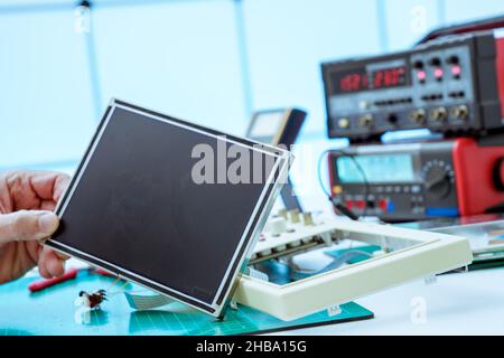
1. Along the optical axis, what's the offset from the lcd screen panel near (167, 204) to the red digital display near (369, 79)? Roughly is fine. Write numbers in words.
Fifty-one centimetres.
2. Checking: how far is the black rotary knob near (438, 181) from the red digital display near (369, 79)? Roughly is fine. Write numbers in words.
Twenty-one centimetres.
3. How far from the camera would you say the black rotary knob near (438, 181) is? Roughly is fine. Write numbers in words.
One hundred thirty-one centimetres.
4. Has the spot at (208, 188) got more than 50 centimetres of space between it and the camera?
Yes.
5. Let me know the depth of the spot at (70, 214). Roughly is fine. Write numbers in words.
Ninety-eight centimetres.
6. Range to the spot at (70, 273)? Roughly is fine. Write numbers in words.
One hundred fifteen centimetres.
